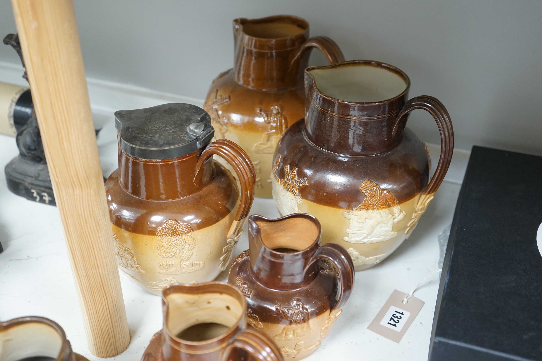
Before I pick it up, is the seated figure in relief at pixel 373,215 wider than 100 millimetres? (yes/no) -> no
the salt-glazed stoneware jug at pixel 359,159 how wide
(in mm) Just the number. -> 176
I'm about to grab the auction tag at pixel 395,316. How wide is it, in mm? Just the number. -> 34
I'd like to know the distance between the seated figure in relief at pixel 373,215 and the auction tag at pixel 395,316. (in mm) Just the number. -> 115
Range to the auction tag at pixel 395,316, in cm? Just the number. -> 80.3
